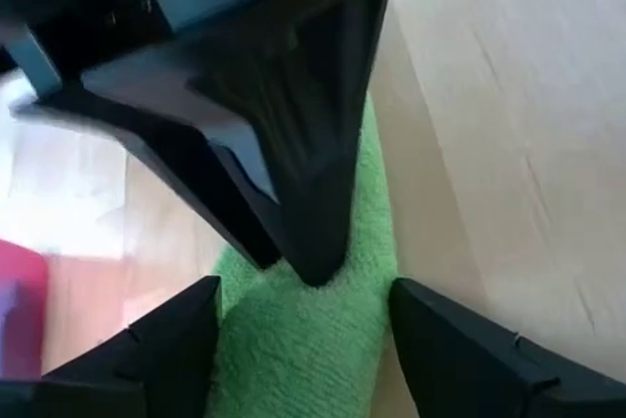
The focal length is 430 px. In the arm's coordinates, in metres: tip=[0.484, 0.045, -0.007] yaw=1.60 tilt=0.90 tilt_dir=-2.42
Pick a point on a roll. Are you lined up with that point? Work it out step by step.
Roll: at (303, 374)
Spot straight below the gripper: (308, 294)
Gap right in the image: about 0.004 m
Gap up in the image: about -0.019 m
Image right, in the arm's axes = (cos(yaw), sin(yaw)) = (cos(1.60), sin(1.60)) = (-0.029, 1.000)
Image up, in the arm's axes = (-sin(yaw), cos(yaw)) = (-1.000, -0.029)
Move = gap right * image right + gap up * image up = 0.004 * (-0.029, 1.000) + (-0.019) * (-1.000, -0.029) = (0.019, 0.005) m
Target = tip + move = (0.484, 0.045) + (0.019, 0.005) = (0.503, 0.050) m
Length of the move = sqrt(0.019^2 + 0.005^2) = 0.01965 m
Lined up (within 0.02 m)? 0.01965 < 0.02, so yes
